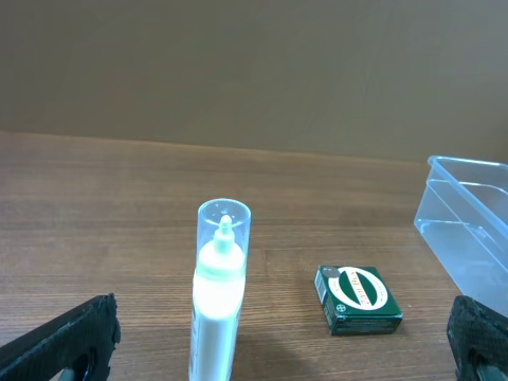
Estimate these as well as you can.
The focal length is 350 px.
Q: How far to the left or right of where the gripper is pointing is the container near (490, 215)? Use a full sentence.
A: The left-right offset of the container near (490, 215) with respect to the end effector is 7.8 inches right.
Q: How far to the left or right of where the gripper is pointing is the green box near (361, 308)? Use a full sentence.
A: The left-right offset of the green box with respect to the end effector is 2.6 inches right.
Q: How far to the left or right of where the gripper is pointing is the bottle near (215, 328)? Use a full sentence.
A: The left-right offset of the bottle with respect to the end effector is 1.5 inches left.
Q: How far in front of the end effector tip, along its axis, is the green box? Use a full sentence.
A: Along the tool axis, the green box sits beyond the tool tip by 6.1 inches.
Q: As seen by the hand camera, should the hand move up or down to line up on the bottle? Use a full sentence.
A: As shown by the wrist cam, the gripper reaches the bottle in aim by moving down.
